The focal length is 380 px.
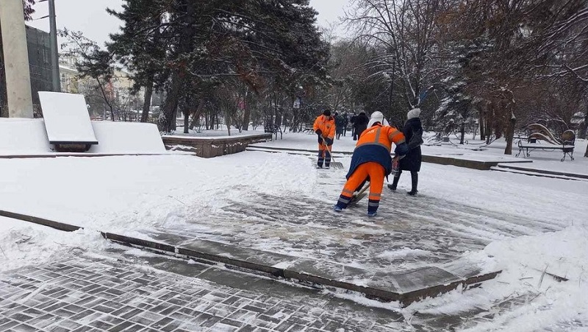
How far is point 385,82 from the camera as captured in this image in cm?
2706

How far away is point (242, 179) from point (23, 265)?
5446mm

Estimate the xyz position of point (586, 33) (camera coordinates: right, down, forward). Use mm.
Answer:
(7574, -3421, 9719)

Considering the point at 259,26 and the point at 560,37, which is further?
the point at 259,26

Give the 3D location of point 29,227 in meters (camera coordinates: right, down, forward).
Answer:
(-3.09, 0.71, 4.39)

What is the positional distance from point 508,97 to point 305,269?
15.5 metres

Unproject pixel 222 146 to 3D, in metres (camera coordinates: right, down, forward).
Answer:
(-2.50, -0.67, 13.12)

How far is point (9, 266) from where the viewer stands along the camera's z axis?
3539 millimetres

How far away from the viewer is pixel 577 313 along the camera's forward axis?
3016 millimetres

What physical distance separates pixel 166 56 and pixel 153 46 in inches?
24.8

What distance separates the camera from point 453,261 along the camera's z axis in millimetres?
3949

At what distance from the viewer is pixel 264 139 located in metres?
20.3

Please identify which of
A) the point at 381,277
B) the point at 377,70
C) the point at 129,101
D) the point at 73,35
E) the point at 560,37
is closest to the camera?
the point at 381,277

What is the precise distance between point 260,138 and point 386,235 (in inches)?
592

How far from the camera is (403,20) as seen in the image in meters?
19.2

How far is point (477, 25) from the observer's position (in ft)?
32.0

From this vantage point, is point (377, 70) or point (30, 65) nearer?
point (30, 65)

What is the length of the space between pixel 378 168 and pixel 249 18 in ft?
44.2

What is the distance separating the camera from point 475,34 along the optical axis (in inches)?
394

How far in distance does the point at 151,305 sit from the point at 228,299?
598mm

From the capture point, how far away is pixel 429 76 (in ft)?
80.6

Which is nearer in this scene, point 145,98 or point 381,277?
point 381,277

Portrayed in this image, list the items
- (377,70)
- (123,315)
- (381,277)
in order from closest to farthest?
(123,315), (381,277), (377,70)
